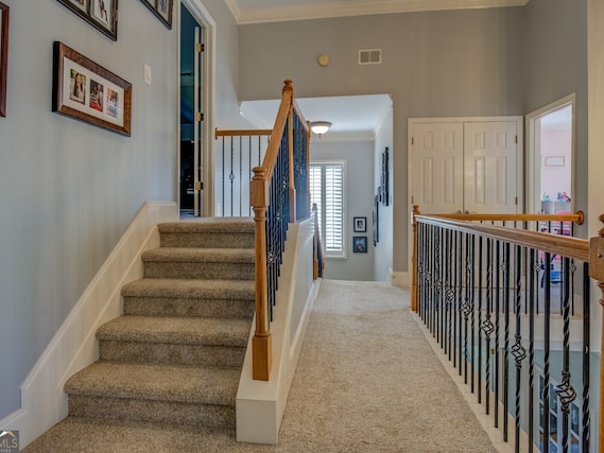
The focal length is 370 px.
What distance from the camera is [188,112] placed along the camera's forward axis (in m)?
5.01

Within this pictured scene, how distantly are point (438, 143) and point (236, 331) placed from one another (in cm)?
370

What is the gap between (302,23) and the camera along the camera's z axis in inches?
188

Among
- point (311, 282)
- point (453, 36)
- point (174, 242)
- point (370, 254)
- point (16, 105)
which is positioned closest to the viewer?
point (16, 105)

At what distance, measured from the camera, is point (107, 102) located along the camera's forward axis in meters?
2.22

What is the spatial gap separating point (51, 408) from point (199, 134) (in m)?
2.91

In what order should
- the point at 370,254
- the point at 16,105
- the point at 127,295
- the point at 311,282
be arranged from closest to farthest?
1. the point at 16,105
2. the point at 127,295
3. the point at 311,282
4. the point at 370,254

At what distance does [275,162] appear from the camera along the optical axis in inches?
78.2

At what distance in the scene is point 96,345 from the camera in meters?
2.06

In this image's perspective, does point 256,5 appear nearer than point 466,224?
No

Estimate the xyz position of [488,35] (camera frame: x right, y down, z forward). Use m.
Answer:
(2.24, -2.30, 4.54)

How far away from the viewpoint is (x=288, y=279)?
2163mm

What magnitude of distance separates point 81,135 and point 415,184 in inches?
148

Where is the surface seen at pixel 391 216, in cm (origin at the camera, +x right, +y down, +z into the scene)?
(119, -13, 504)

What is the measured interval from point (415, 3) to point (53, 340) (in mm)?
5018

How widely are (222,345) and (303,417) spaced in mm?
554

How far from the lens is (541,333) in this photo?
354cm

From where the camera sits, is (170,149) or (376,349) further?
(170,149)

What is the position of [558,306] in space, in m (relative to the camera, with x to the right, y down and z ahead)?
(2.61, 0.81, 3.86)

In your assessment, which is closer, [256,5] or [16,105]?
[16,105]

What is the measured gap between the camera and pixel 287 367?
6.51ft

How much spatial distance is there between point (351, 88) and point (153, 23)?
263 cm

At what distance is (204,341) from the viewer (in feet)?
6.54
